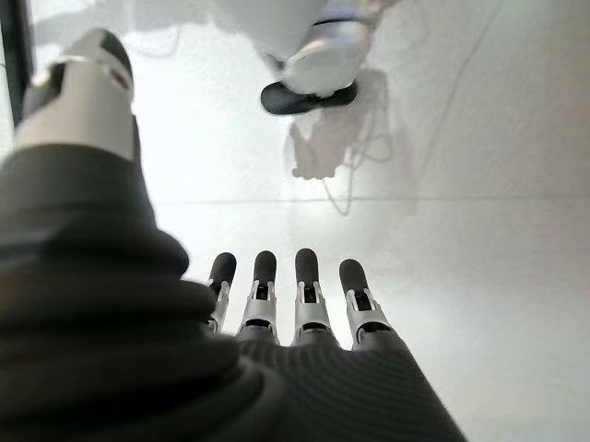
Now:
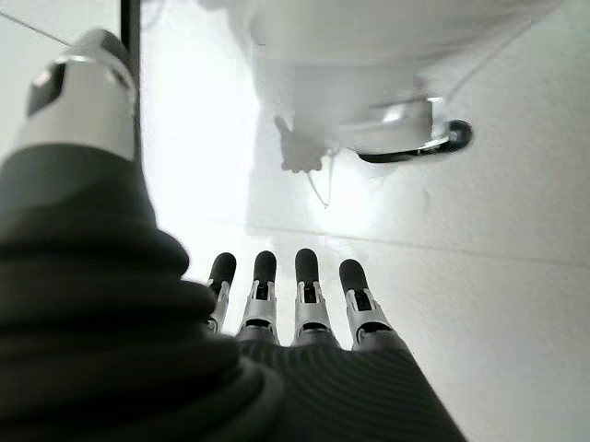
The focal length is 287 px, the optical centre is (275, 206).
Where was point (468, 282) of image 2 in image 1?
[363, 221]
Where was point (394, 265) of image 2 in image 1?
[295, 216]
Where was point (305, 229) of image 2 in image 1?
[206, 192]
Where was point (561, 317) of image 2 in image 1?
[454, 242]
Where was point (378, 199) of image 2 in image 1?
[271, 154]
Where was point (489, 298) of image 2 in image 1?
[384, 234]
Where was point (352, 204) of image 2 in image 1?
[248, 162]
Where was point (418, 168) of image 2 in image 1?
[303, 119]
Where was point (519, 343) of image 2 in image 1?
[418, 273]
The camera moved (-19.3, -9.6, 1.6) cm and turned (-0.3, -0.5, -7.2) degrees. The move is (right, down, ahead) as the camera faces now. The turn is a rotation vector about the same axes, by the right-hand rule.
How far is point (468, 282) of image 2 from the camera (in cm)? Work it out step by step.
In image 1: (363, 221)
Lens distortion: too large to triangulate
Depth by eye: about 57.4 cm
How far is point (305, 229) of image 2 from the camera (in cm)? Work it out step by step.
In image 1: (206, 192)
Lens distortion: small
With the camera's turn undone = (206, 192) rotated by (0.3, 0.5, 7.2) degrees = (211, 182)
Disparity in x = 211 - 305 = -94 px
Pixels from centre = 211 - 275 = -64 px
Depth = (focal length * move right - pixels from centre * move ahead) / disparity = (287 * (-19.3) - (-64) * 1.6) / (-94) = (-5539.1 - (-102.4)) / (-94) = -5436.7 / (-94) = 57.8 cm
